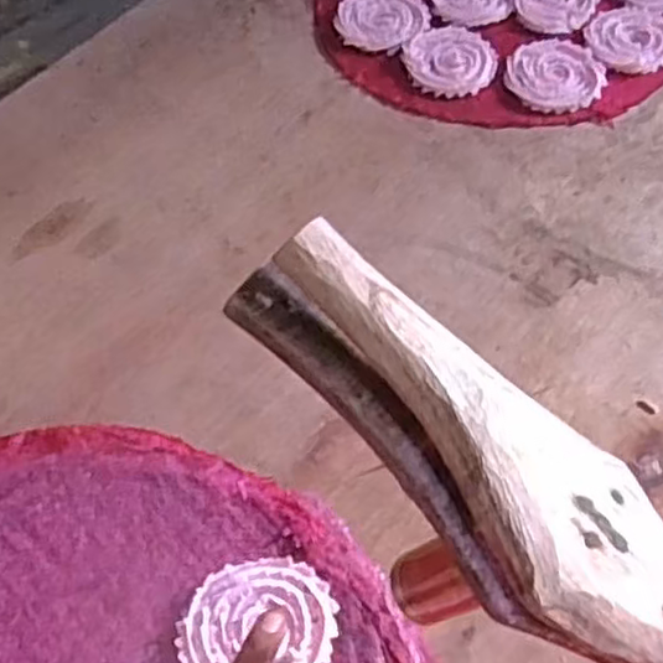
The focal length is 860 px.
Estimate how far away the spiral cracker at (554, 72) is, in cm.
69.2
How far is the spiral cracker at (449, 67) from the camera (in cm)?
70.5
